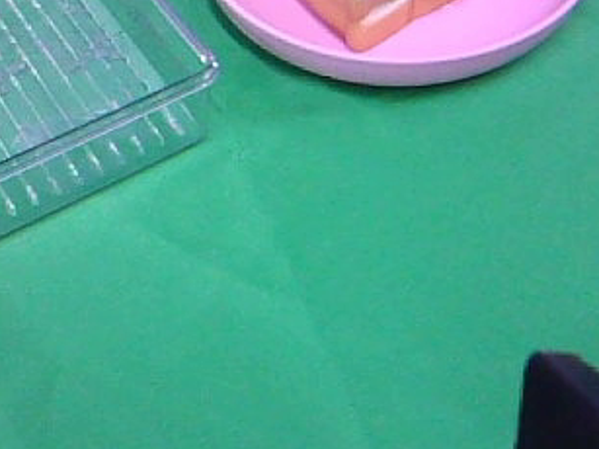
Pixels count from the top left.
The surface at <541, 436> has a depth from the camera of 11.5 cm.
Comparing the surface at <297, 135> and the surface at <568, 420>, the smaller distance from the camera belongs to the surface at <568, 420>.
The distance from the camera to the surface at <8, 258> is 41.9 cm.
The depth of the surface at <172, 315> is 40.5 cm.
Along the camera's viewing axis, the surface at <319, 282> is 41.7 cm out.
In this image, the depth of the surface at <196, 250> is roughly 42.4 cm.
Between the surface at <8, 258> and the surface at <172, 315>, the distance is 7.9 cm.
